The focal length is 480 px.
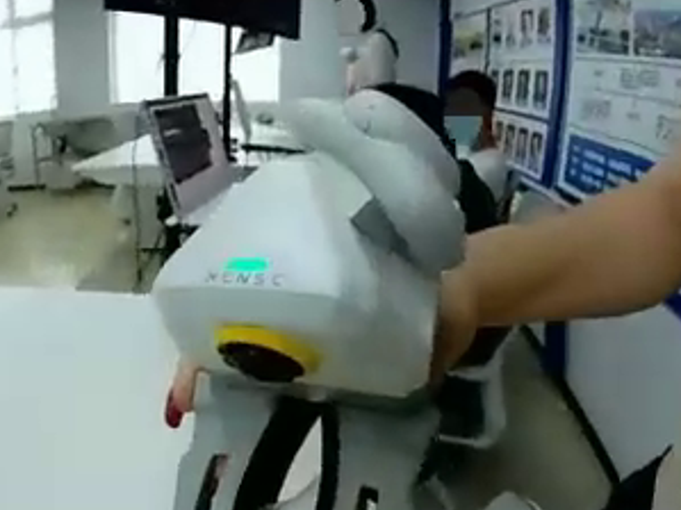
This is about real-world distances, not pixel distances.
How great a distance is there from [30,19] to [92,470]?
5.365 meters

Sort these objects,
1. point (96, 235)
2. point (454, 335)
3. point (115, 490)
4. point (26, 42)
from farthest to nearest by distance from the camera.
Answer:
point (26, 42) > point (96, 235) > point (115, 490) > point (454, 335)

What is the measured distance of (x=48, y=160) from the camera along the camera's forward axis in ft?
14.202

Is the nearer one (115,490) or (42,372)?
(115,490)

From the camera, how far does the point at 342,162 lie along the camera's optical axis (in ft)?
0.405

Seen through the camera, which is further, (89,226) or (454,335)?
(89,226)

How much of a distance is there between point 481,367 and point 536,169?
196.1 cm

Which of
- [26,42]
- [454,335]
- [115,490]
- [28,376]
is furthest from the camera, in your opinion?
[26,42]

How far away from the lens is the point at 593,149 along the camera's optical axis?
6.467 ft

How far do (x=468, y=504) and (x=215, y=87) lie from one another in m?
4.263

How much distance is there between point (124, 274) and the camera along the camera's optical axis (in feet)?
8.946

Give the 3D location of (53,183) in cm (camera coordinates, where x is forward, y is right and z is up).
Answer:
(437.4, -290.4, 88.0)

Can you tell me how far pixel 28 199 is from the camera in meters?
4.358

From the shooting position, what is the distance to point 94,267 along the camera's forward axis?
279.1 centimetres

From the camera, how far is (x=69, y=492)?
385mm

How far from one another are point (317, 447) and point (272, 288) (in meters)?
0.464

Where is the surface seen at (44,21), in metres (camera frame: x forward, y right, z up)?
(3.991, -2.849, 2.680)

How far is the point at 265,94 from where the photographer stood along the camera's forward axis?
4481 millimetres

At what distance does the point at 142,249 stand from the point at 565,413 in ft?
9.148

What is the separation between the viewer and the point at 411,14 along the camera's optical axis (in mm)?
4343

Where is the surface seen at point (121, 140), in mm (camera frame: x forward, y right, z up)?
(4456, -2123, 1251)

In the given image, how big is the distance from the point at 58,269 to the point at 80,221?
1071 millimetres

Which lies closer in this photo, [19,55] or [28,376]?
[28,376]
